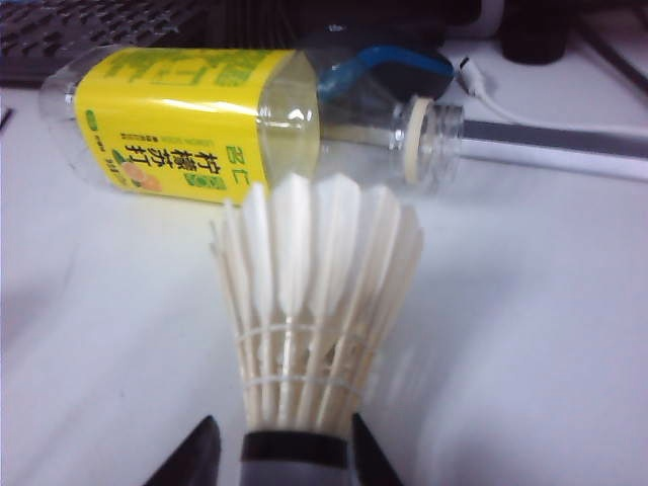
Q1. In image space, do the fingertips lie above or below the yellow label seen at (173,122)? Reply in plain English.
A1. The fingertips appear below the yellow label seen at (173,122) in the frame.

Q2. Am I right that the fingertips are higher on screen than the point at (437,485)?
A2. Yes.

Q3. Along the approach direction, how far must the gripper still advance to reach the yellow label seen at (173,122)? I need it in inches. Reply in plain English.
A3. Looking down the gripper's axis, the fingertips are behind the yellow label seen at (173,122) by 4.3 inches.

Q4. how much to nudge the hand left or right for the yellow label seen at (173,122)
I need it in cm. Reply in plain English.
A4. The left/right displacement of the yellow label seen at (173,122) relative to the tool tip is 5.2 centimeters to the left.

